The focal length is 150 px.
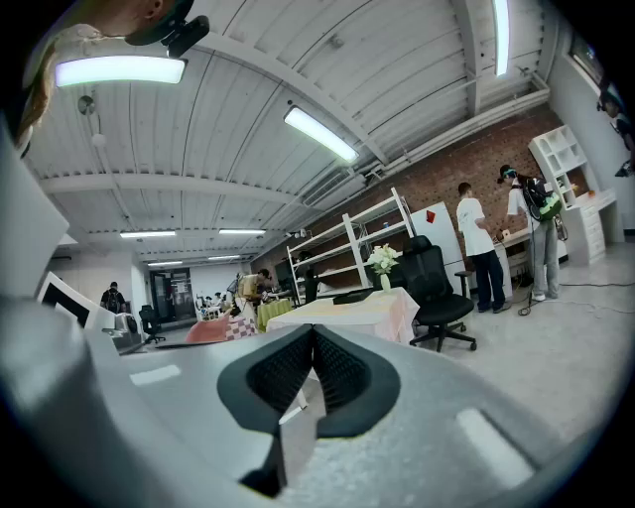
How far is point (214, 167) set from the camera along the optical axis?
72.75 inches

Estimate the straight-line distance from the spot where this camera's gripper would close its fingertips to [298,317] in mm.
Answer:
896

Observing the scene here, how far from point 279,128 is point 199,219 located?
2.827 meters

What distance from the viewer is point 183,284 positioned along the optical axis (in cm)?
466.9

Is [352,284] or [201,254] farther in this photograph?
[201,254]

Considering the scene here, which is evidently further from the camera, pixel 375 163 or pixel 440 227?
pixel 375 163

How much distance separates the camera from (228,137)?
147.6cm

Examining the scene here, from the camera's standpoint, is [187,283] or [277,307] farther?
[187,283]

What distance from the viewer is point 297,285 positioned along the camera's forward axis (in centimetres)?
397.1

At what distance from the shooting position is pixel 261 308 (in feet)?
8.058

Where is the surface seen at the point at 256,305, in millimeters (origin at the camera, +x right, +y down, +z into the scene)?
(-1150, 1074, 2755)

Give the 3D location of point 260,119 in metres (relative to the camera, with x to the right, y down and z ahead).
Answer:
(-0.632, -1.534, 1.356)

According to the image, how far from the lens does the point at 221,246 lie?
16.209 ft

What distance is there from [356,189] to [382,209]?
2.710ft

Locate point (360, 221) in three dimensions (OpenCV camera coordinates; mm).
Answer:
(921, -584, 2894)

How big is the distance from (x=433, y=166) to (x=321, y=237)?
267.8cm

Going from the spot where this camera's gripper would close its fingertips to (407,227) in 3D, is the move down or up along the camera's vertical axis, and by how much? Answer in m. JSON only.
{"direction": "up", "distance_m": 0.395}

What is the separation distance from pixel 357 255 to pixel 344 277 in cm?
107.5

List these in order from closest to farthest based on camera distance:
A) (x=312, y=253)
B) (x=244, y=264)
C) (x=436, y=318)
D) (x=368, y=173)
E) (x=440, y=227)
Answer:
(x=436, y=318) → (x=440, y=227) → (x=368, y=173) → (x=312, y=253) → (x=244, y=264)

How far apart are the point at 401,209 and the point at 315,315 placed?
6.586 ft

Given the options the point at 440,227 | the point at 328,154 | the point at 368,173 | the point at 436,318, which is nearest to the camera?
the point at 436,318

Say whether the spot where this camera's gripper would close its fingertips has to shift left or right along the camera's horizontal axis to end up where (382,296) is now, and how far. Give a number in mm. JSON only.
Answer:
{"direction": "right", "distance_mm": 447}

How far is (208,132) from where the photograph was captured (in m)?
1.289

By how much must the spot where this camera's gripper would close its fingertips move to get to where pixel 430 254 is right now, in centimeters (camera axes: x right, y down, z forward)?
(129.0, -1.2, 131.6)

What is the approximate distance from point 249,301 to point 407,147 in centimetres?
423.4

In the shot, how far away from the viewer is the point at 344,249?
3066 mm

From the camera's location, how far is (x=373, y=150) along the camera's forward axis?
2.094 m
